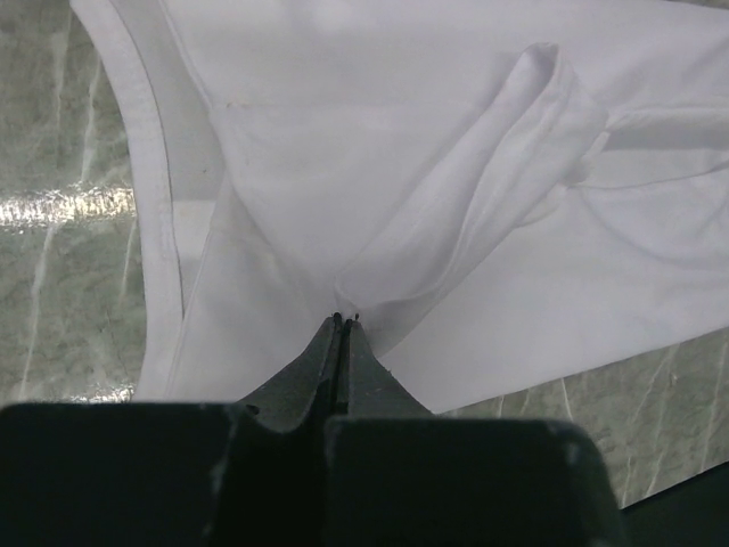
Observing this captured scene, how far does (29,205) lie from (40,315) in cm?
4.3

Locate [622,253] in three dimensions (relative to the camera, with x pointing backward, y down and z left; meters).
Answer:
(-0.269, -0.014, -0.158)

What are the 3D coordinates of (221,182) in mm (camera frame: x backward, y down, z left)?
(-196, -41, 62)

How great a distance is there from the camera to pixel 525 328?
0.823 feet

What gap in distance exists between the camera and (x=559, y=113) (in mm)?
226

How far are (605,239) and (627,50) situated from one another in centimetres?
11.4

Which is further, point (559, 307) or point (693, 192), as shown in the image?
point (693, 192)

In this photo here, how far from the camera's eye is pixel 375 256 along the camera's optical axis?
0.21 metres

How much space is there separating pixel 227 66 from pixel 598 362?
26.0 centimetres

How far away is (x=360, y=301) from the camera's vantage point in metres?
0.21

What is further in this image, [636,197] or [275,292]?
[636,197]

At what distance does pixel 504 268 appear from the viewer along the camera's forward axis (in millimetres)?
246

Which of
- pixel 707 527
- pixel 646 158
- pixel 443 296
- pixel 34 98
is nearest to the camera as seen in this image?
pixel 34 98

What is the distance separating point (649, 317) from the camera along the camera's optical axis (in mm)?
282

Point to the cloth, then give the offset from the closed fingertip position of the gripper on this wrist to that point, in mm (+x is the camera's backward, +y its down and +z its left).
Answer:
(457, 170), offset (-67, -69, -52)

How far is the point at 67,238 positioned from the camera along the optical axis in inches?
6.98

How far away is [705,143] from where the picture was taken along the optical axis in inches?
11.66

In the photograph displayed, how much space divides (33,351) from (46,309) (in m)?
0.02
